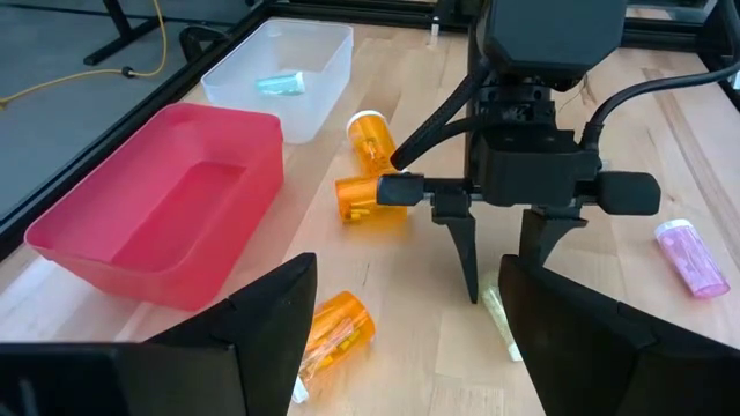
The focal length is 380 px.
The segment joining the red bin at (147,230) and the yellow bottle at (342,327) has a length of 8.8 inches.
From the image, the width of the red bin at (147,230) is estimated at 5.5 inches.
Ranking the yellow bottle at (342,327) and the red bin at (147,230) by depth, the farther comes out as the red bin.
